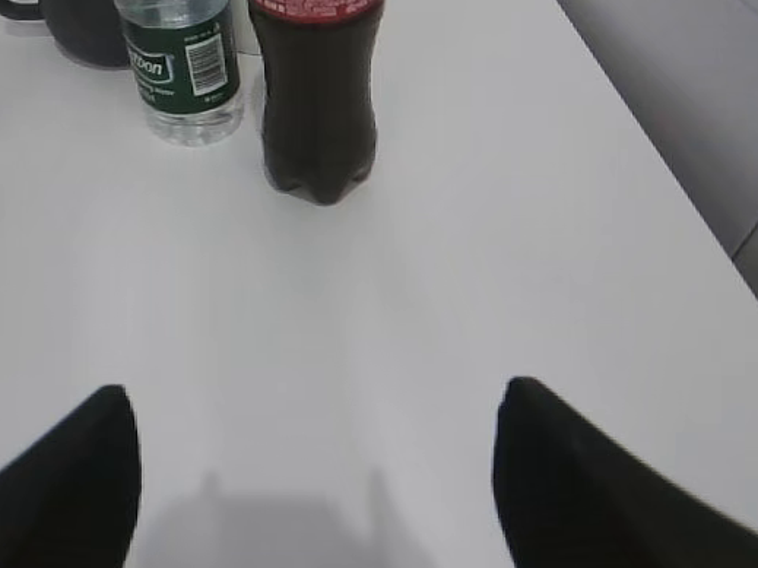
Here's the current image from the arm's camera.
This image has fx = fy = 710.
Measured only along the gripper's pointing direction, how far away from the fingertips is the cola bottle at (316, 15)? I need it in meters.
Still 0.196 meters.
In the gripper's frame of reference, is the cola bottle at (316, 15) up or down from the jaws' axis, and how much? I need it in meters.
Go 0.055 meters up.
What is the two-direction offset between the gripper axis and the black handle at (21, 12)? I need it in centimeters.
You'd move 16.8 centimeters left and 4.6 centimeters up.
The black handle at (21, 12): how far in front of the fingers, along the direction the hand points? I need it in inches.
14.1 inches along the approach axis.
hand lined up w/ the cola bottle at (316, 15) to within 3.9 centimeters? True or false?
False
